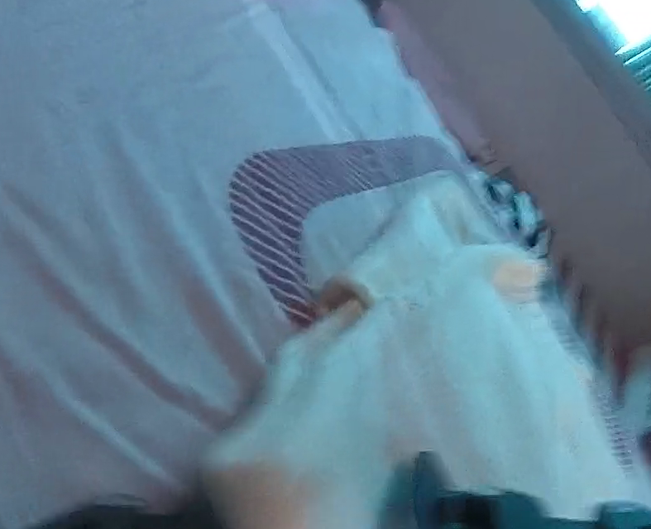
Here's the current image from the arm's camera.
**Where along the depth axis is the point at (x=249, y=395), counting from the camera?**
Close to 0.14 m.

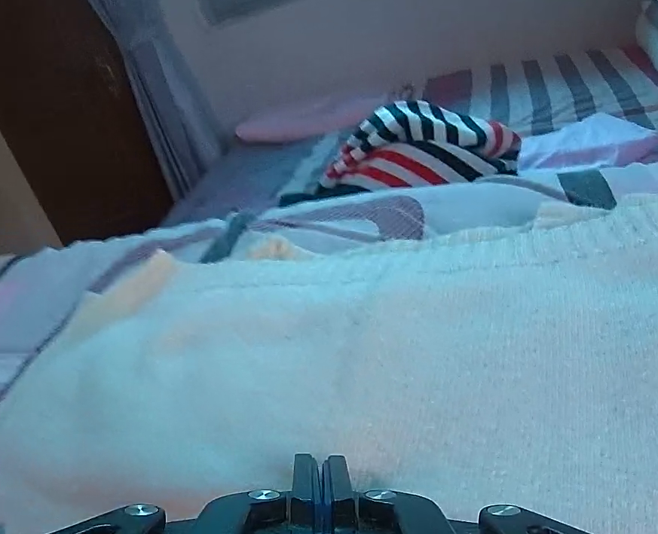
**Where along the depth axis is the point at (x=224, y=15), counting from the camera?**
Close to 1.81 m.

